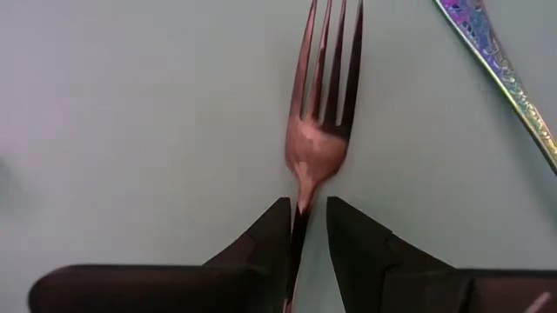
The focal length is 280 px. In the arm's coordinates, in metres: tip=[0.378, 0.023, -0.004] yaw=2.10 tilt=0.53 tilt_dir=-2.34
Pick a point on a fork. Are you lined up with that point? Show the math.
Fork: pixel (318, 139)
Where the gripper would land: (307, 208)
Error right in the image ≈ 0.005 m
Error up in the image ≈ 0.026 m
Image right, in the arm's axes = (cos(yaw), sin(yaw)) = (cos(2.10), sin(2.10)) = (-0.505, 0.863)
Image up, in the arm's axes = (-sin(yaw), cos(yaw)) = (-0.863, -0.505)
Move = error right · image right + error up · image up = 0.005 · (-0.505, 0.863) + 0.026 · (-0.863, -0.505) = (-0.025, -0.009) m
New position = tip + move = (0.378, 0.023) + (-0.025, -0.009) = (0.353, 0.014) m
Length of the move = √((-0.025)² + (-0.009)²) = 0.027 m
Lined up (within 0.02 m)? 0.027 ≥ 0.02, so no
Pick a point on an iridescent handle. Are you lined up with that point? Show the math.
Iridescent handle: pixel (465, 12)
Where the gripper would land: (307, 208)
Error right in the image ≈ 0.063 m
Error up in the image ≈ 0.074 m
Image right, in the arm's axes = (cos(yaw), sin(yaw)) = (cos(2.10), sin(2.10)) = (-0.505, 0.863)
Image up, in the arm's axes = (-sin(yaw), cos(yaw)) = (-0.863, -0.505)
Move = error right · image right + error up · image up = 0.063 · (-0.505, 0.863) + 0.074 · (-0.863, -0.505) = (-0.096, 0.017) m
New position = tip + move = (0.378, 0.023) + (-0.096, 0.017) = (0.282, 0.040) m
Length of the move = √((-0.096)² + 0.017²) = 0.097 m
Lined up (within 0.02 m)? 0.097 ≥ 0.02, so no
